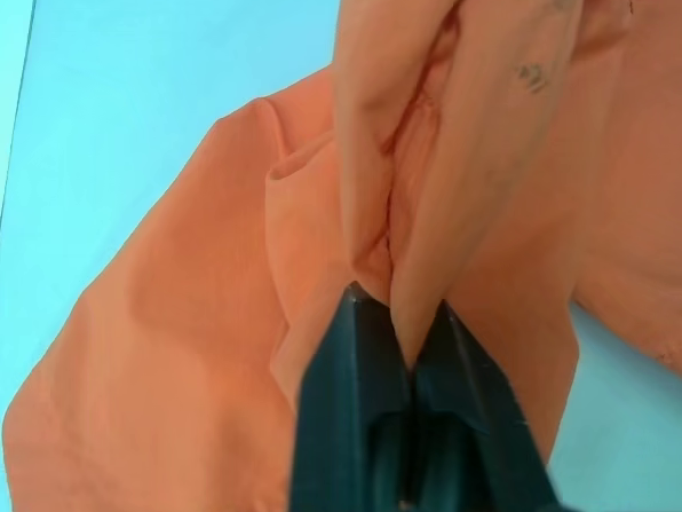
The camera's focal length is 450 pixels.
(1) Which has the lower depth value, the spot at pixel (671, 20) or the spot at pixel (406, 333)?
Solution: the spot at pixel (406, 333)
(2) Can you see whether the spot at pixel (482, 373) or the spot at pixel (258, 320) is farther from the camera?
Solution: the spot at pixel (258, 320)
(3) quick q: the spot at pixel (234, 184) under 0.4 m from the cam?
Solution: yes
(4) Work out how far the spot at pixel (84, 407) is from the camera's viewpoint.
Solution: ~0.128 m
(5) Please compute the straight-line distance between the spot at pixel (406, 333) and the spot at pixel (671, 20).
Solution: ~0.167 m
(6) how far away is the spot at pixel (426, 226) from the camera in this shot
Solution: ~0.066 m
